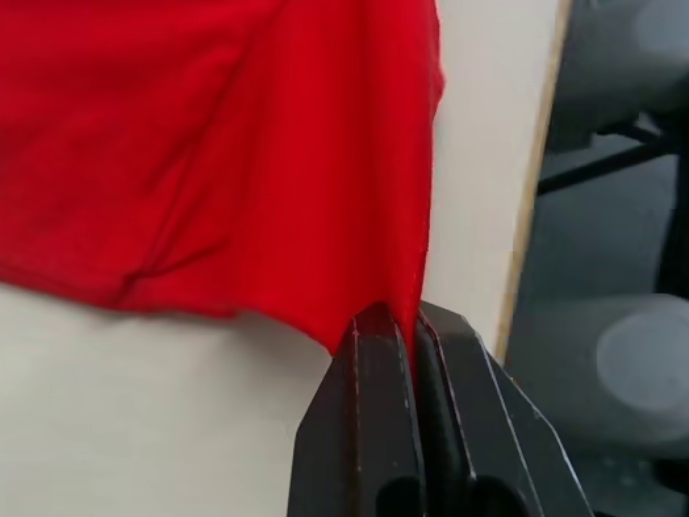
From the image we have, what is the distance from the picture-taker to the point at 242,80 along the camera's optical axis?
0.154m

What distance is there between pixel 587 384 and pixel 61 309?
0.268 metres

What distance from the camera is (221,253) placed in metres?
0.136

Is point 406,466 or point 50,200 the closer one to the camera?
point 406,466

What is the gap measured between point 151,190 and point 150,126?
0.062 ft

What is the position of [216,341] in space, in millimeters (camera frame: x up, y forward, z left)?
(-23, 141, 35)

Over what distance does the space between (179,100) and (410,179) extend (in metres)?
0.086

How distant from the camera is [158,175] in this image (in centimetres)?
14.3

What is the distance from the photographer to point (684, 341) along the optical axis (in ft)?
0.880

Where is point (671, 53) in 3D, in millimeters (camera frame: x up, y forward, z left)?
(125, 314, -199)

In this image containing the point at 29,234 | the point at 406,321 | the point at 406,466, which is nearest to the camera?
the point at 406,466

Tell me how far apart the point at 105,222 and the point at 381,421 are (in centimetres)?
10.5

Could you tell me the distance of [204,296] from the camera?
0.444ft

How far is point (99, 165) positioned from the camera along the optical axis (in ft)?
0.459

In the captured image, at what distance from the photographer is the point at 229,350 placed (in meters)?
0.141

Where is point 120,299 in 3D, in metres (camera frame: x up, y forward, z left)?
(-0.011, 0.133, 0.058)

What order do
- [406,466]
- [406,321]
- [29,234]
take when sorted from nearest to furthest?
[406,466] < [406,321] < [29,234]

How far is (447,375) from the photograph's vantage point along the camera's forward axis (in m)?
0.066

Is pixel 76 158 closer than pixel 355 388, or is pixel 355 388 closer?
pixel 355 388

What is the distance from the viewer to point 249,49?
156 millimetres

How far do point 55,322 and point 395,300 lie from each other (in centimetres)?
9.8

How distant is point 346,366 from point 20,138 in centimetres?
11.8

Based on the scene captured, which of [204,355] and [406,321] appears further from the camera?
[204,355]
